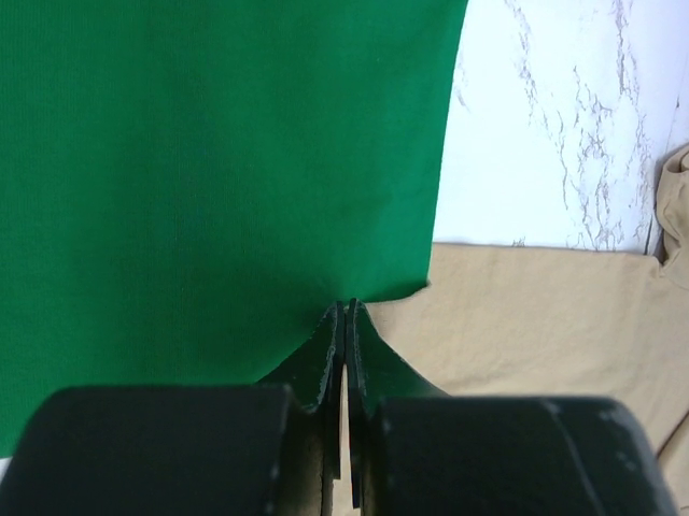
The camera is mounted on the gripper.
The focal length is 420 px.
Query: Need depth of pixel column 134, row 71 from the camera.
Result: 4.4in from the camera.
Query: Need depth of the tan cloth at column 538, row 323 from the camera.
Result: 12.3in from the camera.
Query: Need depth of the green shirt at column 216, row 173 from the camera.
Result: 5.0in from the camera.
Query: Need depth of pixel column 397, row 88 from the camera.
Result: 6.0in from the camera.
